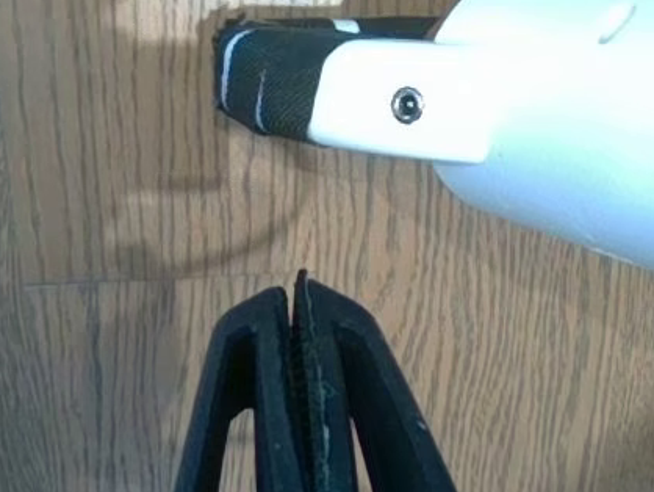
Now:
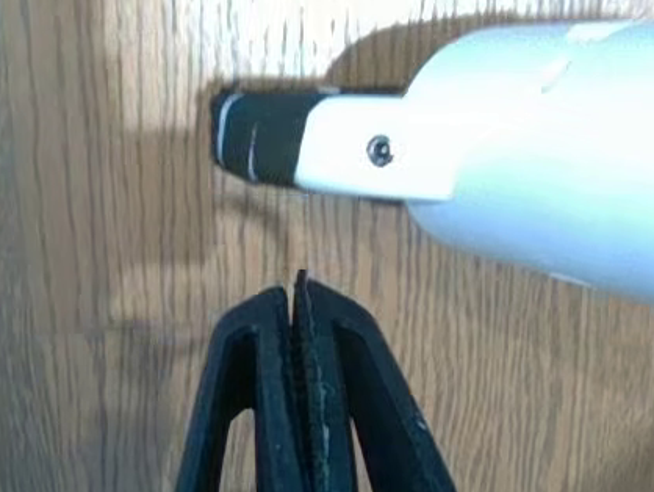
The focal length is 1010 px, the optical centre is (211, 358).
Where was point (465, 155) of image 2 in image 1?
[505, 115]
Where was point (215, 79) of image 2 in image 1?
[218, 8]
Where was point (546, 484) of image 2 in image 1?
[568, 443]
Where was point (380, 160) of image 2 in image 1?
[406, 116]
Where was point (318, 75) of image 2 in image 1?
[333, 5]
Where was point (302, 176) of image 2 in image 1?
[316, 130]
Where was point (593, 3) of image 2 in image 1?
out of view
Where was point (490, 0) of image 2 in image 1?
out of view
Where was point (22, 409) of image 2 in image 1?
[12, 365]
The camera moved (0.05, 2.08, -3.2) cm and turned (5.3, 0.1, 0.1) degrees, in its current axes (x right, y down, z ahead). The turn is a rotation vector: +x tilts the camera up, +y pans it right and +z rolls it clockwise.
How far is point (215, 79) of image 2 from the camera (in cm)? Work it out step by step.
Match in image 1: (218, 8)
Lens distortion: small
Corrected for the turn = (218, 8) rotated by (-5.3, -0.1, -0.1) degrees = (216, 110)
Disparity in y = 110 - 79 = 31 px
Pixels from centre = 110 - 358 = -248 px
Depth = (focal length × move down - pixels from centre × move ahead) / disparity = (1010 × 2.08 - (-248) × (-3.2)) / 31 = (2100.8 - 793.6) / 31 = 1307.2 / 31 = 42.2 cm
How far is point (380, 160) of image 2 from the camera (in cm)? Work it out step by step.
Match in image 1: (406, 116)
Lens distortion: small
Corrected for the turn = (406, 116) rotated by (-5.3, -0.1, -0.1) degrees = (400, 213)
Disparity in y = 213 - 160 = 53 px
Pixels from centre = 213 - 358 = -145 px
Depth = (focal length × move down - pixels from centre × move ahead) / disparity = (1010 × 2.08 - (-145) × (-3.2)) / 53 = (2100.8 - 464) / 53 = 1636.8 / 53 = 30.9 cm
